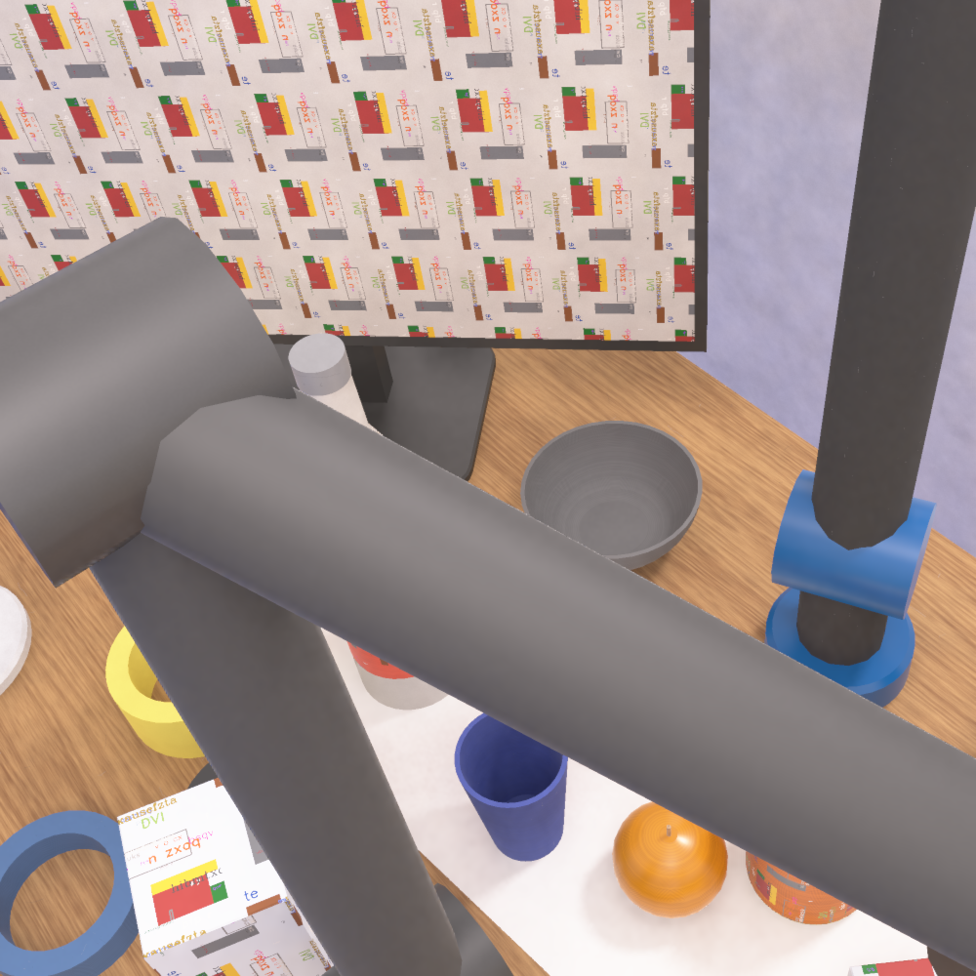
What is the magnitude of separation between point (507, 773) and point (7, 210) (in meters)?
0.551

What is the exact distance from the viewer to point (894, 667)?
0.801 metres

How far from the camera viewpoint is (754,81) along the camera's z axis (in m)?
1.232

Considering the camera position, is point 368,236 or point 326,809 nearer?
point 326,809

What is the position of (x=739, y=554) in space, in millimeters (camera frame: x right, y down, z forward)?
(182, 48, 916)

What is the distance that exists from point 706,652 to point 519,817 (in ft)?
1.420

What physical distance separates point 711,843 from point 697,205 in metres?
0.406

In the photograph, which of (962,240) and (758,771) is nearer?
(758,771)

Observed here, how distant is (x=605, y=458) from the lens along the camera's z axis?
3.146ft

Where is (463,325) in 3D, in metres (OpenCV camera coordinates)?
(-0.019, -0.122, 0.952)

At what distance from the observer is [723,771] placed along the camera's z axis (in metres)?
0.311

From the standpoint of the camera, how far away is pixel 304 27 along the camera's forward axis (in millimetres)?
779

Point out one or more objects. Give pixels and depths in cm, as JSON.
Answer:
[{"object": "box", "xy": [212, 892], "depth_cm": 59.3}, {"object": "cup", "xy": [510, 779], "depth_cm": 79.5}]

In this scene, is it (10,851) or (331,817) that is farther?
(10,851)

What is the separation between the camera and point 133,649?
2.856 ft

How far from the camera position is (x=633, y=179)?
0.826 metres

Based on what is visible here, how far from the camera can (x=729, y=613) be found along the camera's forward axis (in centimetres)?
88.4

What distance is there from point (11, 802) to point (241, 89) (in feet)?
1.646
